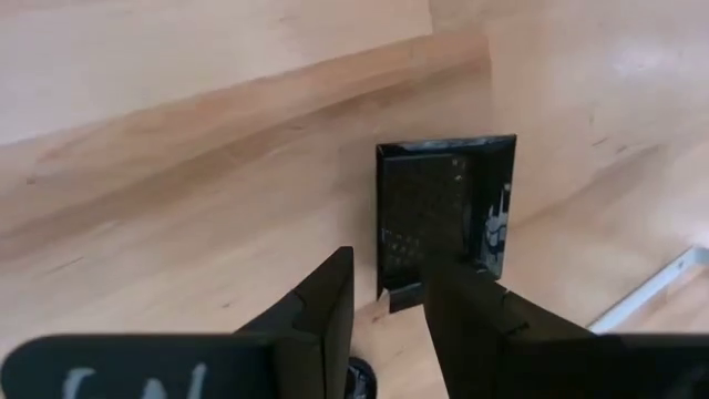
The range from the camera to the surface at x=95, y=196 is 9.5cm.
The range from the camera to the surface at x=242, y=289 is 12.0cm.
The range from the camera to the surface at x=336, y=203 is 12.7cm.
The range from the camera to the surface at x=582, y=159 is 18.4cm.
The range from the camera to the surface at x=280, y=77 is 10.8cm.
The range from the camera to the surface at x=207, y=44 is 9.7cm.
